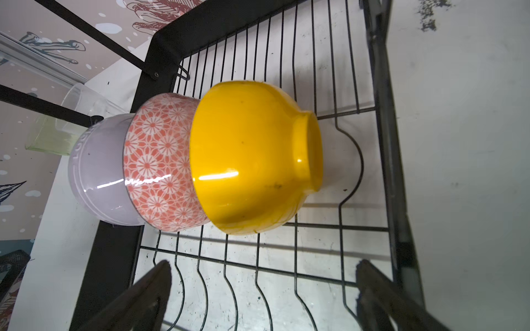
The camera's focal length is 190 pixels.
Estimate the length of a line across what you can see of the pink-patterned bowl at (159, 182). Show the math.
Physical size ~ 10.0 cm
Opposite edges: (157, 95), (169, 231)
Size in pixels = sqrt((169 - 157)**2 + (231 - 95)**2) = 137 px
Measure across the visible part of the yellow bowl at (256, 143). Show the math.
Physical size ~ 9.0 cm
Opposite edges: (256, 82), (256, 232)
Size in pixels = 232 - 82 = 150 px
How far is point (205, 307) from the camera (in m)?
0.20
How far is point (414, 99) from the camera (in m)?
0.16
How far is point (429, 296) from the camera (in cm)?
12.9
